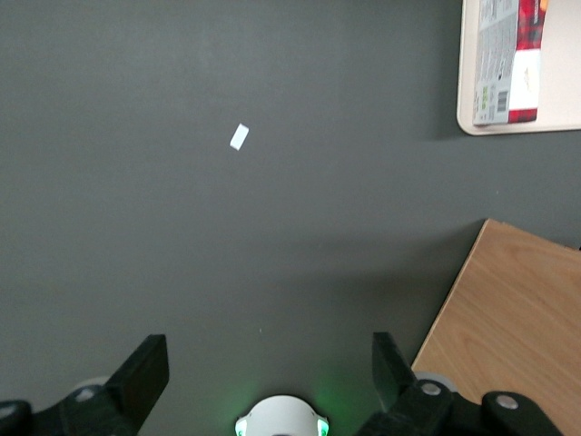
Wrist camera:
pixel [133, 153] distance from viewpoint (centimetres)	57.9
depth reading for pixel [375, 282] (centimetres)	64.7
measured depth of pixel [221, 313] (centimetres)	65.6
